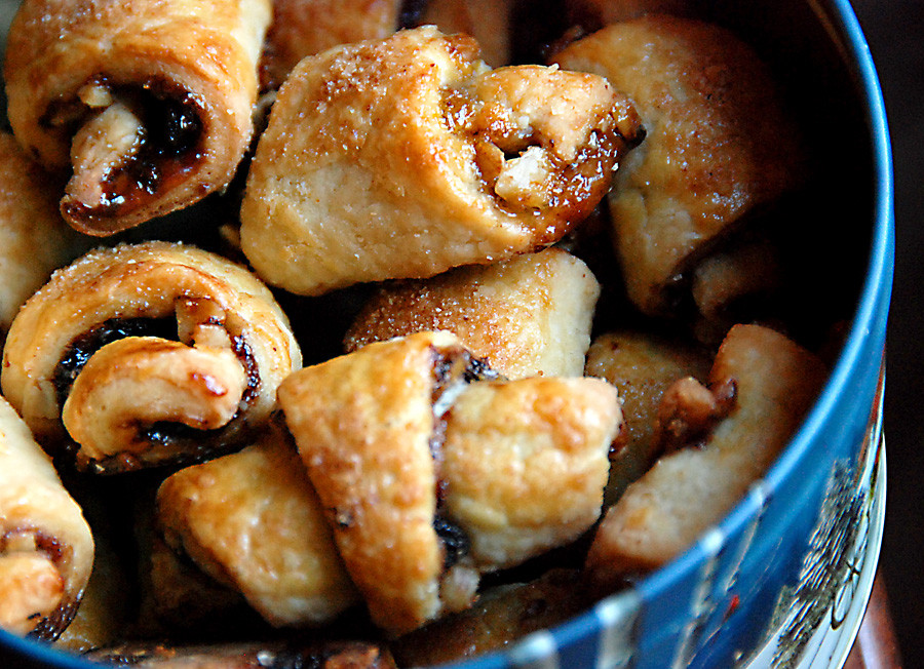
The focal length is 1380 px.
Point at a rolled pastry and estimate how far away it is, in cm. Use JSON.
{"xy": [422, 162], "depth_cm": 17.3}
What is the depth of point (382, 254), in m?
0.182
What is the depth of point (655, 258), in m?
0.184
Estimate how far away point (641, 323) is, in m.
0.197
